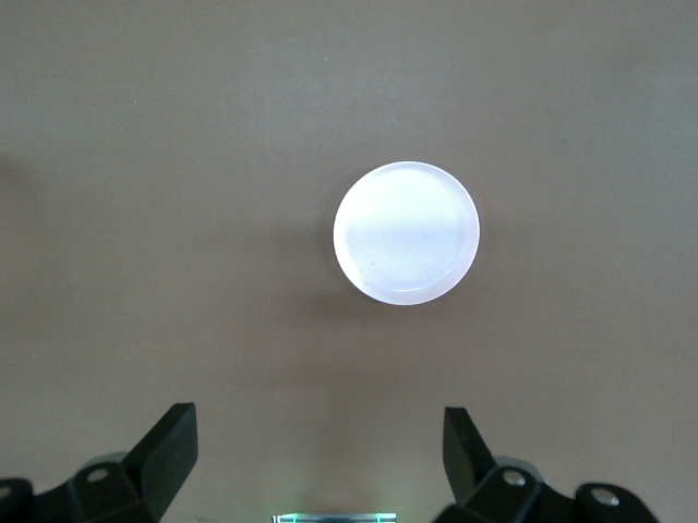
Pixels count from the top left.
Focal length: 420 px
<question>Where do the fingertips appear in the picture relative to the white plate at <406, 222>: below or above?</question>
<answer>In the picture, the fingertips are below the white plate at <406, 222>.</answer>
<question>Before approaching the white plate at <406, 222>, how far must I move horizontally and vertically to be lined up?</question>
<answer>Translate 0.085 meters to the right and 0.067 meters up.</answer>
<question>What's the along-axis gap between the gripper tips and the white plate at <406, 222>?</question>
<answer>0.391 meters or so.</answer>
